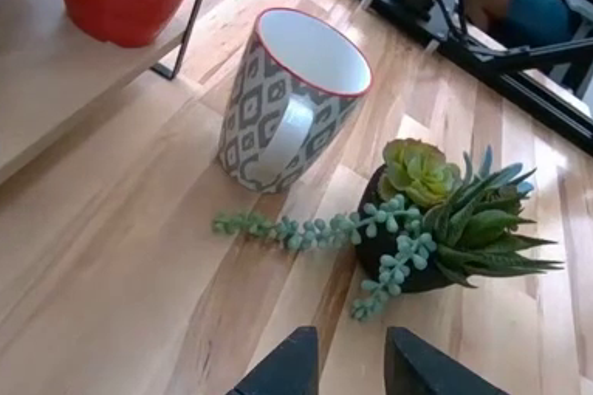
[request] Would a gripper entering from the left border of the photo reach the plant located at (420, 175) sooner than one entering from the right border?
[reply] no
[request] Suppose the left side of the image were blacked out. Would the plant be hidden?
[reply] no
